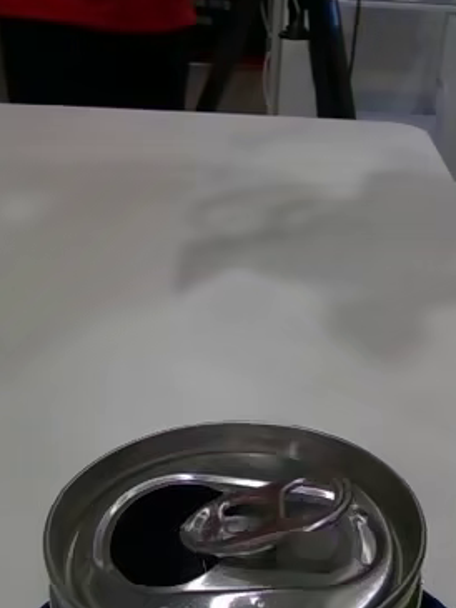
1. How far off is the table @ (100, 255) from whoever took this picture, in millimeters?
It's roughly 419 millimeters from the lens.
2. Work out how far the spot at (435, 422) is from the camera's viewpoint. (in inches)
Approximately 10.8 inches.
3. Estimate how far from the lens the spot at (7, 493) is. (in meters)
Maybe 0.237 meters.
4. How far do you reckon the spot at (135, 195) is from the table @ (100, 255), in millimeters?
About 108 millimeters.
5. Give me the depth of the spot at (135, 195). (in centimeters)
Estimated at 51.3 centimeters.
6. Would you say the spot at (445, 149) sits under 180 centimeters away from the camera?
Nope.
